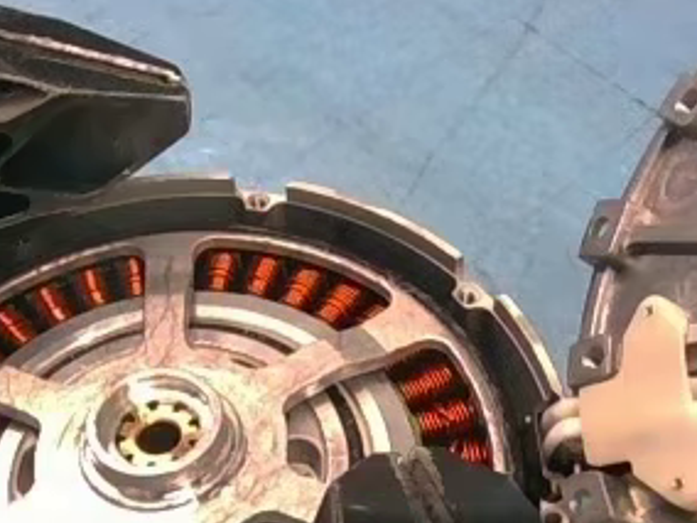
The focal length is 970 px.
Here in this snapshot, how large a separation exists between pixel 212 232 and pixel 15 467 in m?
0.043

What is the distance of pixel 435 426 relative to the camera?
121 millimetres

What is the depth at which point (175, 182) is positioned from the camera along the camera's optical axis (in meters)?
0.138

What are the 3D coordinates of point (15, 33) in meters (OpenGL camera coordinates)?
(-0.040, 0.027, -0.117)

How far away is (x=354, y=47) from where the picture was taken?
0.220 meters

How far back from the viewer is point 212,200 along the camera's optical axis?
0.452ft

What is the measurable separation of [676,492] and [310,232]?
0.061m

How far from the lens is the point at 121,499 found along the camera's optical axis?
0.109 m

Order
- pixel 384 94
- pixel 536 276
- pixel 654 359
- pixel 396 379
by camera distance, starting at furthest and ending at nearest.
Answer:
pixel 384 94 > pixel 536 276 > pixel 396 379 > pixel 654 359

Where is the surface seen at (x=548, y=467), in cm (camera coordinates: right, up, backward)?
(2.3, -2.4, -11.0)

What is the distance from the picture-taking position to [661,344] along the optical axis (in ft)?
0.336

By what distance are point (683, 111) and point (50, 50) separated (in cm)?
7.5

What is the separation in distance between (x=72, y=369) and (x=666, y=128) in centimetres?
7.9

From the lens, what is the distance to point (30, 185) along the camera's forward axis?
4.75 inches

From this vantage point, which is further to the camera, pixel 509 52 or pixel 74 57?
pixel 509 52

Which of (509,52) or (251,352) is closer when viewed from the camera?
(251,352)

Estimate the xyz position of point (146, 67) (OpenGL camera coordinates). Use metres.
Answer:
(-0.026, 0.024, -0.124)

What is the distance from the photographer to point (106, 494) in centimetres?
10.9

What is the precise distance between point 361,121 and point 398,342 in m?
0.086

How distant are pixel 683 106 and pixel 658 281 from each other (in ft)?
0.071

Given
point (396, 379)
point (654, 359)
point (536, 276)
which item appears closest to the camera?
point (654, 359)

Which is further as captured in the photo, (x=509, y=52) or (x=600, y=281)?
(x=509, y=52)

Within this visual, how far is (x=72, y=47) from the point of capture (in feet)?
0.392
